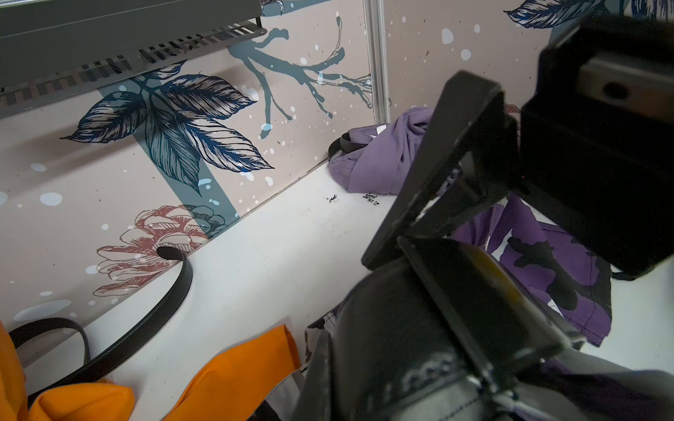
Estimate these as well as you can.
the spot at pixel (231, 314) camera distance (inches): 15.9
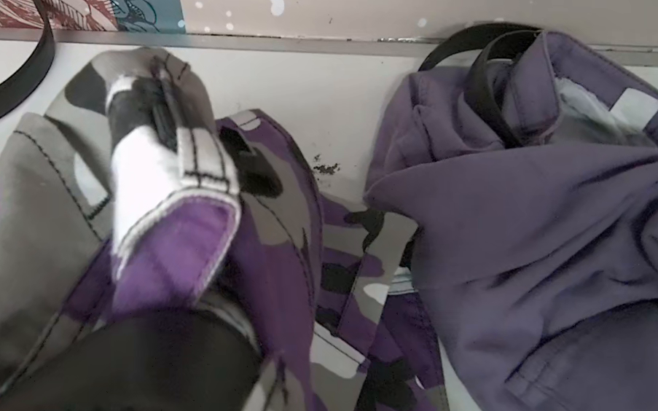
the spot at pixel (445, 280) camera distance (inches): 14.8
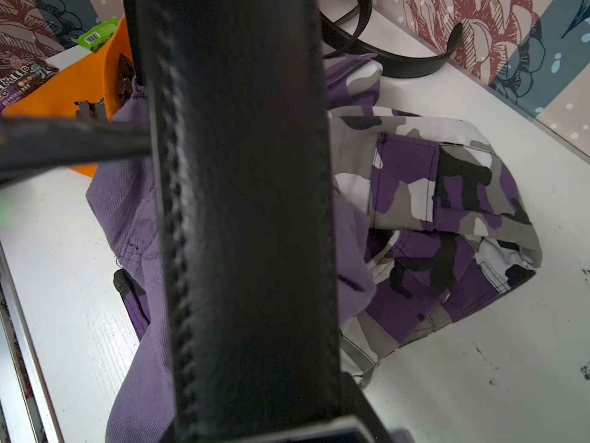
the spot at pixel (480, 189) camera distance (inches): 12.9
